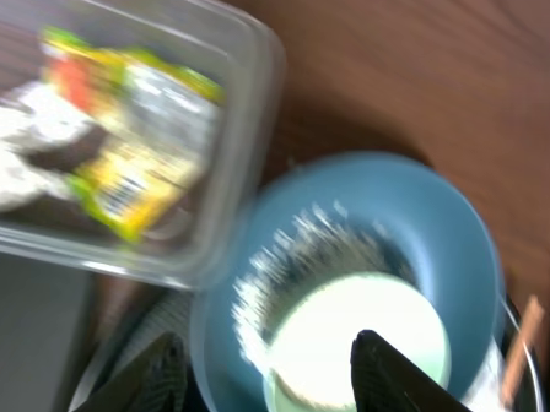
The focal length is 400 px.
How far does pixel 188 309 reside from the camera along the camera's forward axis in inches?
10.44

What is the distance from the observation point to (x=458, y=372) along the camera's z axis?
273 mm

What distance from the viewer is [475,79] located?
34.4cm

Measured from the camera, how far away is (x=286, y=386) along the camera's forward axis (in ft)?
0.81

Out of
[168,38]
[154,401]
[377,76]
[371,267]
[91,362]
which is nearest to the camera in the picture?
[154,401]

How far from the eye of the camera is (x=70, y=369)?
24.7 cm

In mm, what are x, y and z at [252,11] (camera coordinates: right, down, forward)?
(-17, -143, 293)

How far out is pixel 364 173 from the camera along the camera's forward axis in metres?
0.25

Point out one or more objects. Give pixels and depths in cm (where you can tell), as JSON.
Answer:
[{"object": "pale cup", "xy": [330, 330], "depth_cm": 25.1}, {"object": "yellow-green wrapper", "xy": [139, 129], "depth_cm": 22.6}, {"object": "big dark-blue bowl", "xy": [451, 245], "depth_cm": 27.5}, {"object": "clear tub", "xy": [241, 63]}]

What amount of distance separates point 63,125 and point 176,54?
0.08 meters

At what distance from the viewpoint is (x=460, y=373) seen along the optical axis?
0.893ft

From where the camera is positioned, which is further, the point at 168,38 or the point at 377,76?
the point at 377,76

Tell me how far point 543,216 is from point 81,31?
392 millimetres

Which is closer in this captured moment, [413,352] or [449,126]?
[413,352]

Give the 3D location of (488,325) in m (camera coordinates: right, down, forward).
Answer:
(0.143, 0.080, 0.267)

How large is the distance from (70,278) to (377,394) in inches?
9.04

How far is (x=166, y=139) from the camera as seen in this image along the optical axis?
23.0 cm

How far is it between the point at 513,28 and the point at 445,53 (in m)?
0.08
